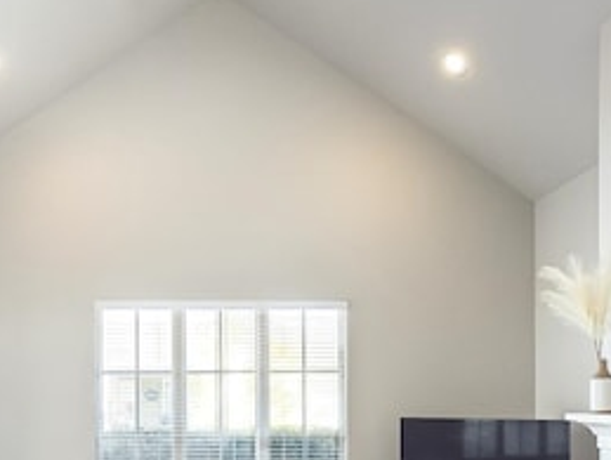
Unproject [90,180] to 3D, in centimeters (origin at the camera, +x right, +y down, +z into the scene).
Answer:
(-168, -37, 566)

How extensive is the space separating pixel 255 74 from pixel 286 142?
1.91 feet

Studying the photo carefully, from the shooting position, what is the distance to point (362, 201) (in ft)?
19.3

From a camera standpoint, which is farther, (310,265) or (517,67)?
(310,265)

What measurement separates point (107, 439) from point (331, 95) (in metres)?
3.19

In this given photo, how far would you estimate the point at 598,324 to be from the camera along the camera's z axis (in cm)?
399

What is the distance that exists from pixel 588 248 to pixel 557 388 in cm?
104

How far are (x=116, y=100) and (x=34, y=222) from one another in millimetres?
1149

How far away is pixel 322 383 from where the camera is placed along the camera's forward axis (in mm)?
5653

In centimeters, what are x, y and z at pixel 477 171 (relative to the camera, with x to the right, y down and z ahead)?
(131, -42, 606)

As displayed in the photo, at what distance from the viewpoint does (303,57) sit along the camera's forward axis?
5.99m

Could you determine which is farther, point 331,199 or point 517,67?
point 331,199

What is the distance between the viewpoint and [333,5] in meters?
5.22

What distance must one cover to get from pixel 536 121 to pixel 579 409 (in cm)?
195

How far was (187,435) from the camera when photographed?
17.9ft

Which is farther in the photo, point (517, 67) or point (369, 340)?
point (369, 340)

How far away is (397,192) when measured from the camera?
5937mm

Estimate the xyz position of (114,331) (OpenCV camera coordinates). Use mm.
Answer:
(-1490, 790, 5529)

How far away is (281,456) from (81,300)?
1.96 metres

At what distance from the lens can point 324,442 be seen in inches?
219

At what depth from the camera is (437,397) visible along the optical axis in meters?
5.72
